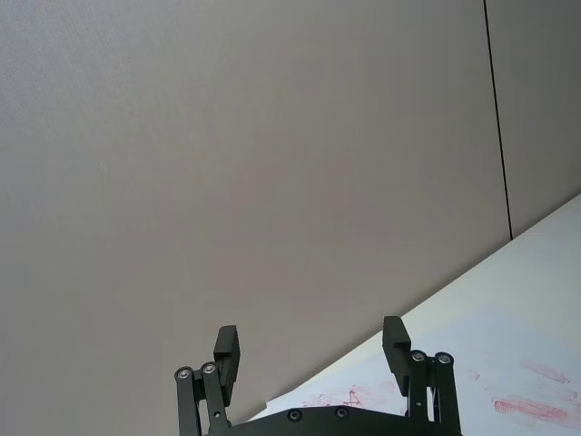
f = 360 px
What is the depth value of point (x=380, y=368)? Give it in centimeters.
35 centimeters

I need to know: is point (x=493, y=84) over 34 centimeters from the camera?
Yep

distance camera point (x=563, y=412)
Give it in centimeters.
28 centimeters

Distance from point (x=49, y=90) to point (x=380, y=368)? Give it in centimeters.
36 centimeters

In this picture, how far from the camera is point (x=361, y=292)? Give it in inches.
17 inches

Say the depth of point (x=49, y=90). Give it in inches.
10 inches

